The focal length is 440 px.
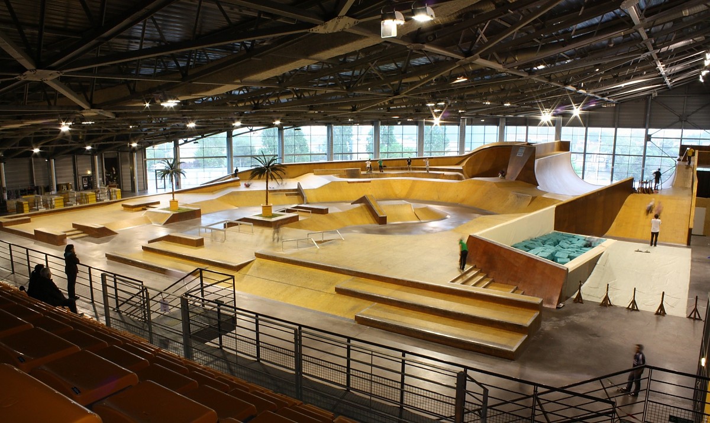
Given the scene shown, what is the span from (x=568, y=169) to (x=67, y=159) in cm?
3807

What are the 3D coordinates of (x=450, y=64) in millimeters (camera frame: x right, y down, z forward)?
(3097, -4785, 14156)

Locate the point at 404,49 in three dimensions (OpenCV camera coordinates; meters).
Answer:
(1.45, -4.69, 12.66)

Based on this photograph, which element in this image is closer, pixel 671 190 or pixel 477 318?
pixel 477 318

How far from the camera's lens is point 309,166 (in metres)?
30.5

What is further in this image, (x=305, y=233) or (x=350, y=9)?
(x=305, y=233)

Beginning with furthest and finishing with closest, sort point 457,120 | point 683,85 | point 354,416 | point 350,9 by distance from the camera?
point 457,120, point 683,85, point 350,9, point 354,416

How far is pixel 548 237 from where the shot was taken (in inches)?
605

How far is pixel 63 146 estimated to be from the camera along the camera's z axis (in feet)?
103

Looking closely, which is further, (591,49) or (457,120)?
(457,120)

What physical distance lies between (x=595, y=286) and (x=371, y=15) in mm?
9727

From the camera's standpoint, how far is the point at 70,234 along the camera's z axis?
16438mm

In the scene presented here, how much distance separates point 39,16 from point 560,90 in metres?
28.4

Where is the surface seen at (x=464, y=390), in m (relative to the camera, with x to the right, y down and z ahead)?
(1.18, 1.93, 4.69)

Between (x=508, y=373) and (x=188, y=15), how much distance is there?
893 centimetres

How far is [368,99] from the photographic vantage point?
1927cm

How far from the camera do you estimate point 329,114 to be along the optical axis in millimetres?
28859

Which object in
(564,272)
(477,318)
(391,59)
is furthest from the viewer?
(391,59)

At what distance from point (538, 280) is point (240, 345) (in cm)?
766

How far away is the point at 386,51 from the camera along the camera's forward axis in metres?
13.2

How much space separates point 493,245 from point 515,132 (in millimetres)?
39471

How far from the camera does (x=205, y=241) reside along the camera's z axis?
1512cm

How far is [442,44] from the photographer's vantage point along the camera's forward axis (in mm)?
14211
